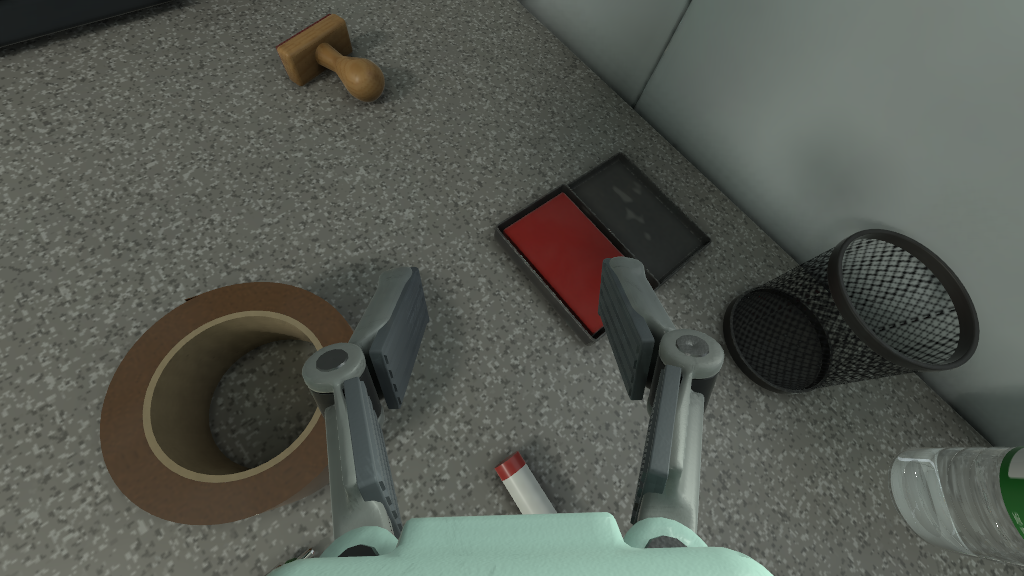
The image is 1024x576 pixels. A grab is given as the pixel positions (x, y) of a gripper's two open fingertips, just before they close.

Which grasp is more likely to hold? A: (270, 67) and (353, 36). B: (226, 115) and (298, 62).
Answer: A

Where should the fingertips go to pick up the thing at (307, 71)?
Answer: [[293, 86], [353, 40]]

